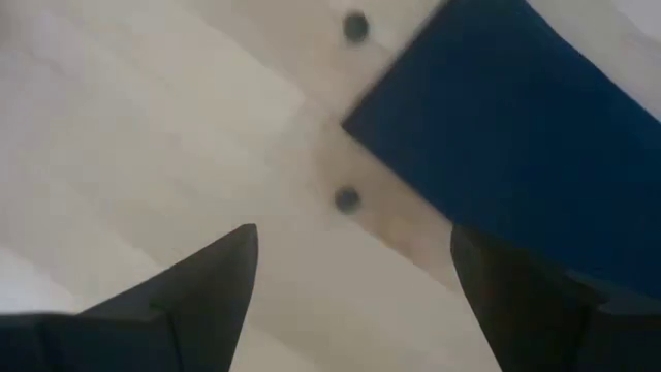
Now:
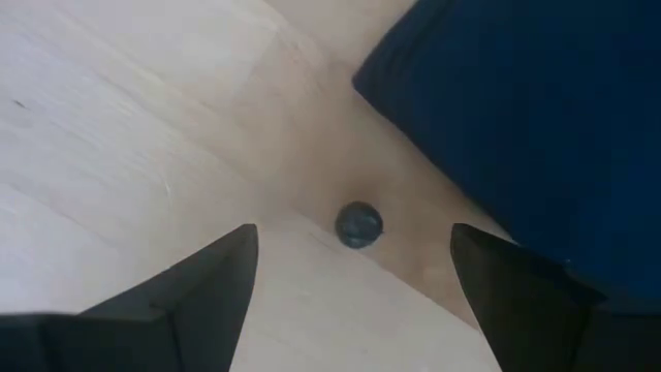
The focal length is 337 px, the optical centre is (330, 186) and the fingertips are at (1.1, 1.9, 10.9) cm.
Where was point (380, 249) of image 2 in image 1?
[360, 216]
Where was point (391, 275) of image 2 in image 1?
[368, 234]
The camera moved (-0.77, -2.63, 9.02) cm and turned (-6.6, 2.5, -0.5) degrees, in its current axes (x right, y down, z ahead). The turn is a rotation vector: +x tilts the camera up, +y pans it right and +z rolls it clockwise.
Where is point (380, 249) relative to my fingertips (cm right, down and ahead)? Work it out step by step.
Match in image 1: (360, 216)
Lens distortion: small
Corrected for the turn = (360, 216) rotated by (6.6, -2.5, 0.5) degrees = (345, 177)
Disparity in y = 177 - 249 = -72 px
Pixels from centre = 177 - 186 = -9 px
Depth = (focal length × move down - pixels from centre × move ahead) / disparity = (337 × (-2.63) - (-9) × 9.02) / (-72) = (-886.31 - (-81.18)) / (-72) = -805.13 / (-72) = 11.2 cm
Right of the camera = (x - centre x) × depth / focal length = (380 - 330) × 11.2 / 337 = 1.7 cm
Down from the camera = (y - centre y) × depth / focal length = (249 - 186) × 11.2 / 337 = 2.1 cm
From the fingertips = (right, down, depth) - fingertips = (1.7, 2.1, 11.2) - (1.1, 1.9, 10.9) = (0.6, 0.2, 0.3) cm
If I closed now, would that point be between the fingertips? yes
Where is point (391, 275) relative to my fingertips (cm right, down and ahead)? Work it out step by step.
Match in image 1: (368, 234)
Lens distortion: small
Corrected for the turn = (368, 234) rotated by (6.6, -2.5, 0.5) degrees = (353, 195)
Disparity in y = 195 - 275 = -80 px
Pixels from centre = 195 - 186 = 9 px
Depth = (focal length × move down - pixels from centre × move ahead) / disparity = (337 × (-2.63) - 9 × 9.02) / (-80) = (-886.31 - 81.18) / (-80) = -967.49 / (-80) = 12.1 cm
Right of the camera = (x - centre x) × depth / focal length = (391 - 330) × 12.1 / 337 = 2.2 cm
Down from the camera = (y - centre y) × depth / focal length = (275 - 186) × 12.1 / 337 = 3.2 cm
From the fingertips = (right, down, depth) - fingertips = (2.2, 3.2, 12.1) - (1.1, 1.9, 10.9) = (1.1, 1.3, 1.2) cm
If I closed now, would that point be between the fingertips? maybe
